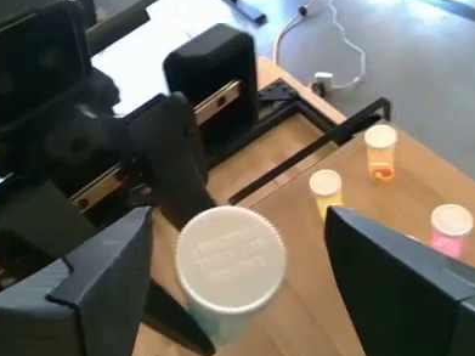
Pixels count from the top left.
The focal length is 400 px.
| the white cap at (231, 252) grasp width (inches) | 1.0 |
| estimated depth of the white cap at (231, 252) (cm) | 9.2 |
